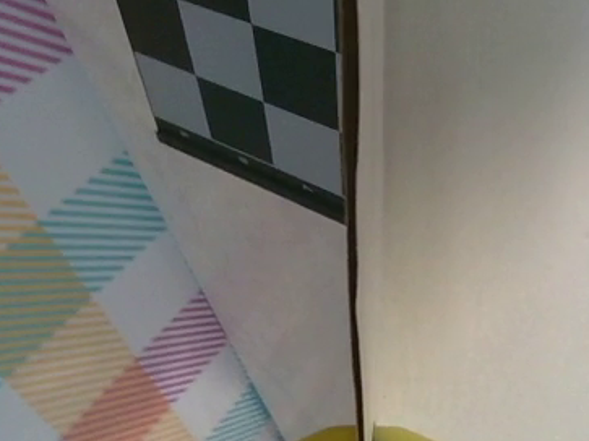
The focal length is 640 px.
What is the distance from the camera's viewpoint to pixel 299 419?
69.4cm

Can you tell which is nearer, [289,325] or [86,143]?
[86,143]

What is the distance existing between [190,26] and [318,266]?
209 mm

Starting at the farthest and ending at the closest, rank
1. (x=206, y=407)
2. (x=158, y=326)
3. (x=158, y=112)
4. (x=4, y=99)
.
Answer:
1. (x=206, y=407)
2. (x=158, y=326)
3. (x=4, y=99)
4. (x=158, y=112)

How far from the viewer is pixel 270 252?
0.472 m

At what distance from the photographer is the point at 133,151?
488mm

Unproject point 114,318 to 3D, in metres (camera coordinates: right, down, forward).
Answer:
(-0.151, 0.083, 0.556)

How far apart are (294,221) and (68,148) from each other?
0.582 ft

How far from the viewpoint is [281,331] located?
560mm

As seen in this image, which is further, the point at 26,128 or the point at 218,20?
the point at 26,128

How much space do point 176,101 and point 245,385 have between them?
477mm

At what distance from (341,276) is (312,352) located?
141mm

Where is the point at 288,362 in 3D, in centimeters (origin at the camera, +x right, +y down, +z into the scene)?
(-0.5, 13.3, 59.9)

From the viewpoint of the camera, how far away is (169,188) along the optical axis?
497 millimetres

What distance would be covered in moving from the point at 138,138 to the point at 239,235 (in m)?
0.100

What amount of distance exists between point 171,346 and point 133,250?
0.120m

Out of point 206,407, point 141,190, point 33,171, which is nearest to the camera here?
point 33,171

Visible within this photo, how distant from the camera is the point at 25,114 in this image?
0.442m

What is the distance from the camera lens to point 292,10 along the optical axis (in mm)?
240

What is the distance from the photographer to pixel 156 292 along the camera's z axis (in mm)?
584

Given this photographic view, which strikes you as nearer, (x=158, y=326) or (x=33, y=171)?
(x=33, y=171)

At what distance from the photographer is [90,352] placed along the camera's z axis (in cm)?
54.6

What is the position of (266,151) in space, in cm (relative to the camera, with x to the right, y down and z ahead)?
(-1.3, -3.3, 31.2)
